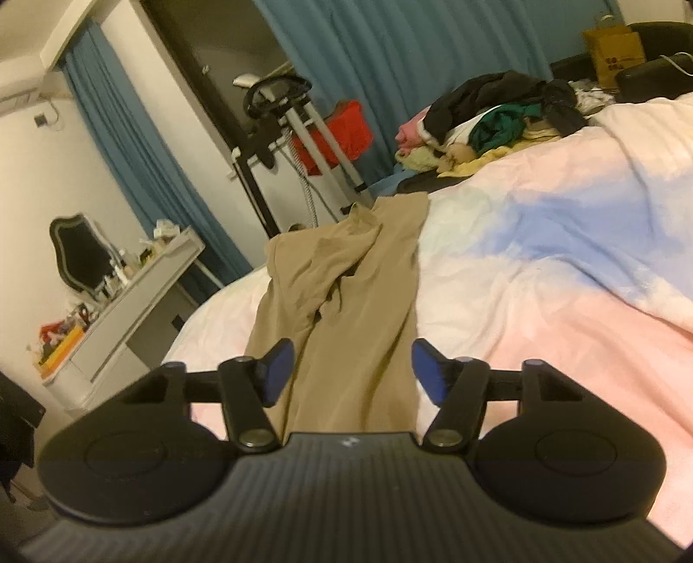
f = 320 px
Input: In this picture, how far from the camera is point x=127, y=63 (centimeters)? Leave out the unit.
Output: 128.8
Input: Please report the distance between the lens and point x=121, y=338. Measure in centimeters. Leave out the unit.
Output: 106.0
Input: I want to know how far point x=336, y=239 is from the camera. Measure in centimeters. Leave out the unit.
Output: 47.8
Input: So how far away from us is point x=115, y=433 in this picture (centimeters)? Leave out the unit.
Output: 4.6
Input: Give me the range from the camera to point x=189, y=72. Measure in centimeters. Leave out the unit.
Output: 146.0
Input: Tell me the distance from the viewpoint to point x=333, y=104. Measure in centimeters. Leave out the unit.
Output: 132.0
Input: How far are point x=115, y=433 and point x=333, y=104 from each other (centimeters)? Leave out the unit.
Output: 149.7
